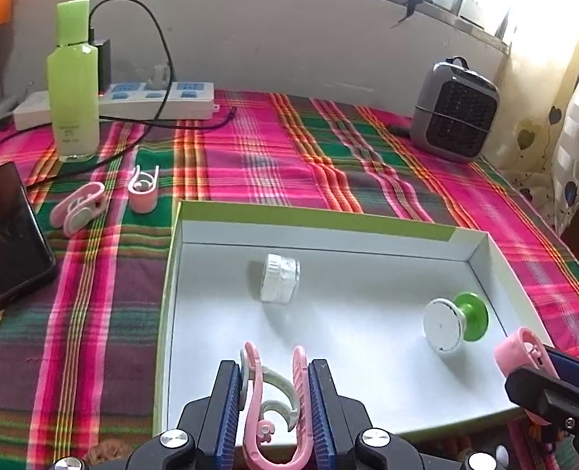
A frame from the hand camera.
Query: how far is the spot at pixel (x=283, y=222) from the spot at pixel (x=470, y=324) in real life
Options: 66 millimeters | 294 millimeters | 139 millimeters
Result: 139 millimeters
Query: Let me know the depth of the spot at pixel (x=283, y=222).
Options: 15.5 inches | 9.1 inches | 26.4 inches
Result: 9.1 inches
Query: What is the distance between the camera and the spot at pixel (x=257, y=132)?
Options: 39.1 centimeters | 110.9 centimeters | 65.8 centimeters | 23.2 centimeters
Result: 39.1 centimeters
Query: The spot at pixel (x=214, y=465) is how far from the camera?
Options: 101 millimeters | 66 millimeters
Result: 66 millimeters
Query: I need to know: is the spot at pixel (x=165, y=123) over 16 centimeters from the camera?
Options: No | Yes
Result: Yes
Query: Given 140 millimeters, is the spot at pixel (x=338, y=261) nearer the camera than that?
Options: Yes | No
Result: No
